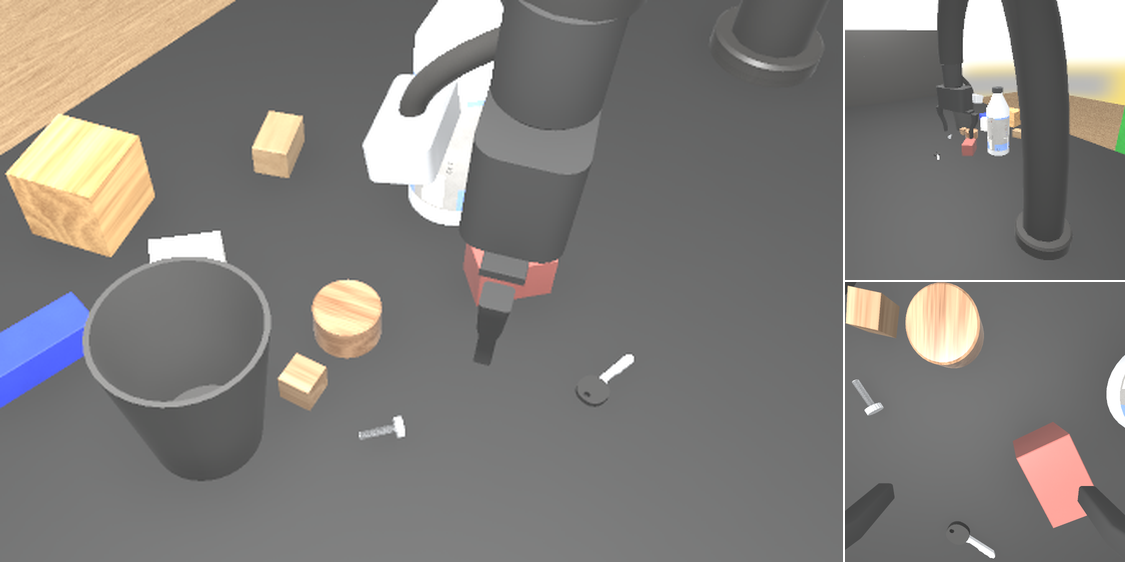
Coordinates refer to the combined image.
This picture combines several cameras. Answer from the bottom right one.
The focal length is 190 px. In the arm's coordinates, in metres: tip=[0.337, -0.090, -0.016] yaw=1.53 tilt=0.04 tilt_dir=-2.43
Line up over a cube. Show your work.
Cube: at (872, 312)
Where the gripper would land: (988, 457)
Error right in the picture ~ -0.067 m
Error up in the picture ~ 0.098 m
Picture right, in the arm's axes = (cos(yaw), sin(yaw)) = (cos(1.53), sin(1.53)) = (0.041, 0.999)
Picture up, in the arm's axes = (-sin(yaw), cos(yaw)) = (-0.999, 0.041)
Move = error right * picture right + error up * picture up = -0.067 * (0.041, 0.999) + 0.098 * (-0.999, 0.041) = (-0.101, -0.063) m
New position = tip + move = (0.337, -0.090) + (-0.101, -0.063) = (0.236, -0.153) m
Distance to move = sqrt((-0.101)**2 + (-0.063)**2) = 0.119 m
Lined up before moving (within 0.02 m)? 0.119 >= 0.02, so no
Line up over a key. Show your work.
Key: at (964, 537)
Where the gripper would land: (988, 457)
Error right in the picture ~ -0.021 m
Error up in the picture ~ -0.071 m
Picture right, in the arm's axes = (cos(yaw), sin(yaw)) = (cos(1.53), sin(1.53)) = (0.041, 0.999)
Picture up, in the arm's axes = (-sin(yaw), cos(yaw)) = (-0.999, 0.041)
Move = error right * picture right + error up * picture up = -0.021 * (0.041, 0.999) + (-0.071) * (-0.999, 0.041) = (0.070, -0.024) m
New position = tip + move = (0.337, -0.090) + (0.070, -0.024) = (0.407, -0.114) m
Distance to move = sqrt(0.070**2 + (-0.024)**2) = 0.074 m
Lined up before moving (within 0.02 m)? 0.074 >= 0.02, so no
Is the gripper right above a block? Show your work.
Block: at (1053, 472)
Where the gripper would land: (988, 457)
Error right in the picture ~ 0.040 m
Error up in the picture ~ 0.006 m, ignoring height (the point only appears below the landing spot because of the viewpoint)
Picture right, in the arm's axes = (cos(yaw), sin(yaw)) = (cos(1.53), sin(1.53)) = (0.041, 0.999)
Picture up, in the arm's axes = (-sin(yaw), cos(yaw)) = (-0.999, 0.041)
Move = error right * picture right + error up * picture up = 0.040 * (0.041, 0.999) + 0.006 * (-0.999, 0.041) = (-0.004, 0.040) m
New position = tip + move = (0.337, -0.090) + (-0.004, 0.040) = (0.333, -0.050) m
Distance to move = sqrt((-0.004)**2 + 0.040**2) = 0.040 m
Lined up (within 0.02 m)? 0.040 >= 0.02, so no
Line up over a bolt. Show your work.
Bolt: at (867, 399)
Where the gripper would land: (988, 457)
Error right in the picture ~ -0.088 m
Error up in the picture ~ 0.046 m
Picture right, in the arm's axes = (cos(yaw), sin(yaw)) = (cos(1.53), sin(1.53)) = (0.041, 0.999)
Picture up, in the arm's axes = (-sin(yaw), cos(yaw)) = (-0.999, 0.041)
Move = error right * picture right + error up * picture up = -0.088 * (0.041, 0.999) + 0.046 * (-0.999, 0.041) = (-0.050, -0.086) m
New position = tip + move = (0.337, -0.090) + (-0.050, -0.086) = (0.287, -0.176) m
Distance to move = sqrt((-0.050)**2 + (-0.086)**2) = 0.099 m
Lined up before moving (within 0.02 m)? 0.099 >= 0.02, so no
